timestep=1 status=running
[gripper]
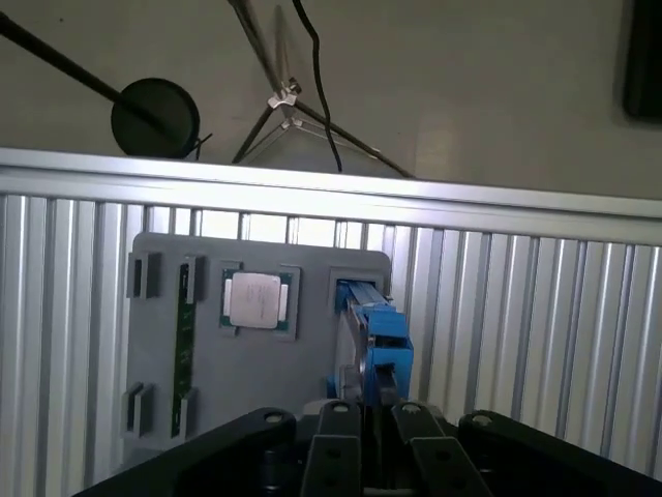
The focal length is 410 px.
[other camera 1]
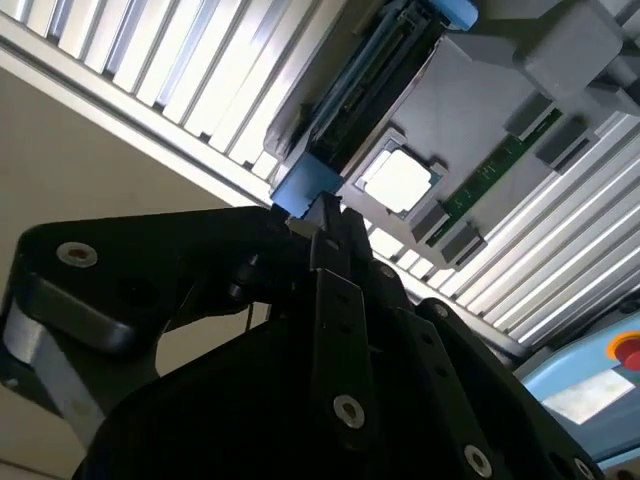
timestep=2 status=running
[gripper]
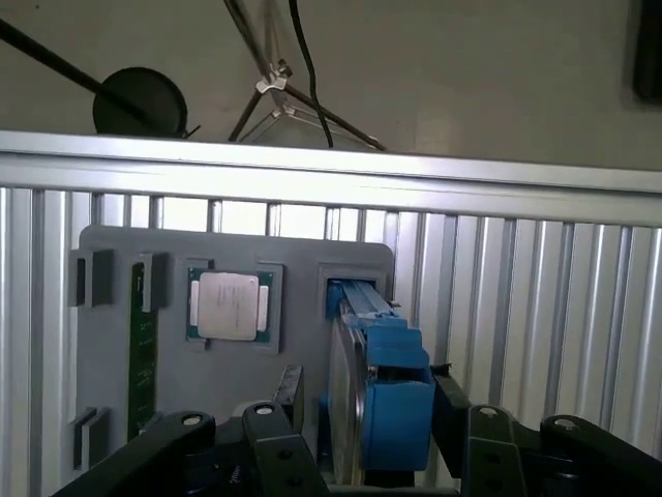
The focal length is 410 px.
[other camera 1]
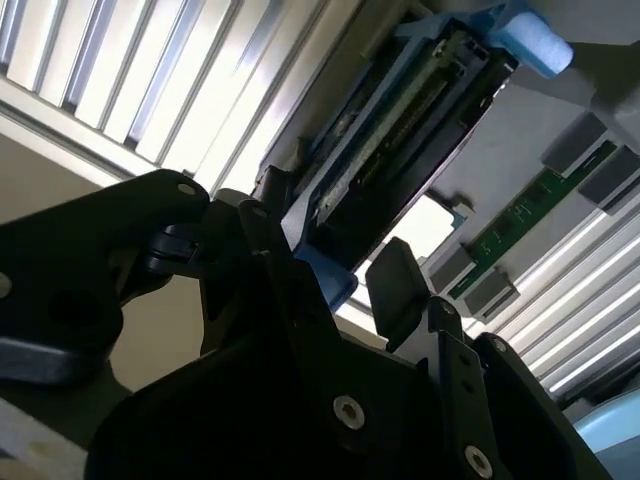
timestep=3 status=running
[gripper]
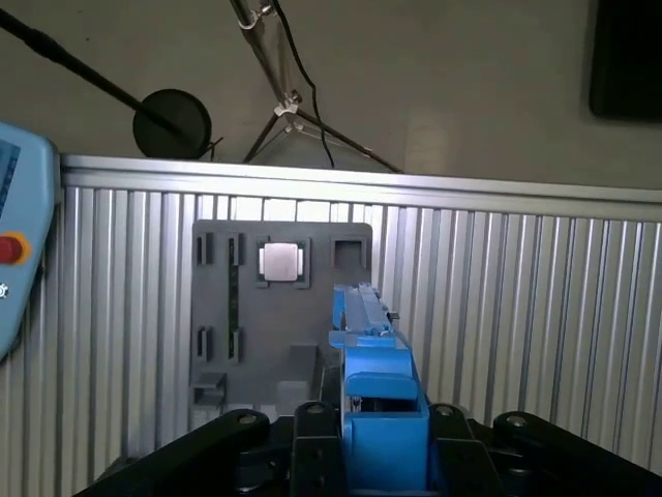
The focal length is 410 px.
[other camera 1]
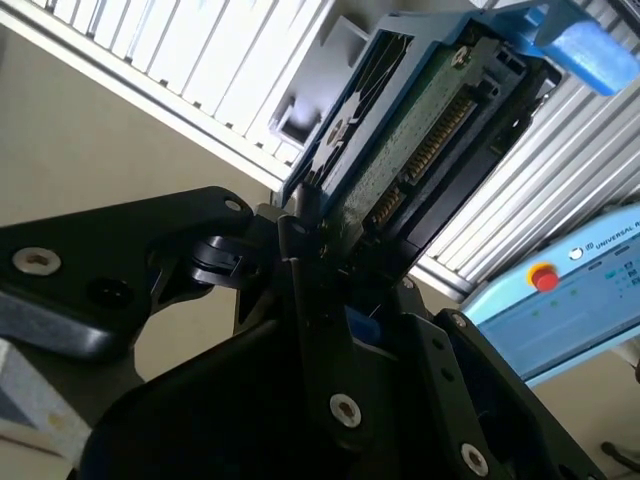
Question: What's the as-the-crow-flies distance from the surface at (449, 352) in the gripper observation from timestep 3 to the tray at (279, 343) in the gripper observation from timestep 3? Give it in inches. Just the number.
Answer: 7.8

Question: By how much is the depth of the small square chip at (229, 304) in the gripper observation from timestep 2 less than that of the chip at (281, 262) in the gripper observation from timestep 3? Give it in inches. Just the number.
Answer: 7.9

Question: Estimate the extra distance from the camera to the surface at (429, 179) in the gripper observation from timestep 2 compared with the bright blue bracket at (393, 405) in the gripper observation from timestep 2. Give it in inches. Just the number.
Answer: 6.1

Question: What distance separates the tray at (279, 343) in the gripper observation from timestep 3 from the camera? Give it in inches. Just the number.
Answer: 18.7

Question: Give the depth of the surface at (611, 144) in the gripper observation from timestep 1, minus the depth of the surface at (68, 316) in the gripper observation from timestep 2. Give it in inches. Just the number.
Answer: 34.3

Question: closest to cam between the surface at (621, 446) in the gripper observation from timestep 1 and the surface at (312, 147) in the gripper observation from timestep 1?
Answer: surface at (621, 446) in the gripper observation from timestep 1

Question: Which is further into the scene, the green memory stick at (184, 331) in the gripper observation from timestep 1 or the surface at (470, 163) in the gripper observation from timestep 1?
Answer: surface at (470, 163) in the gripper observation from timestep 1

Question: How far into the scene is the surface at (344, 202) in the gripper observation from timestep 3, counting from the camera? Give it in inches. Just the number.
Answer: 18.7

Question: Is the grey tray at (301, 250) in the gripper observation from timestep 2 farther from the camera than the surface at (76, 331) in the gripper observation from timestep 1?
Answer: No.

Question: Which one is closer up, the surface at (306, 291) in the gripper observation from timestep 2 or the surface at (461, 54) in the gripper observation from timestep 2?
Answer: surface at (306, 291) in the gripper observation from timestep 2

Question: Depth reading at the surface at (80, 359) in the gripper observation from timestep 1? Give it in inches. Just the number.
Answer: 13.1

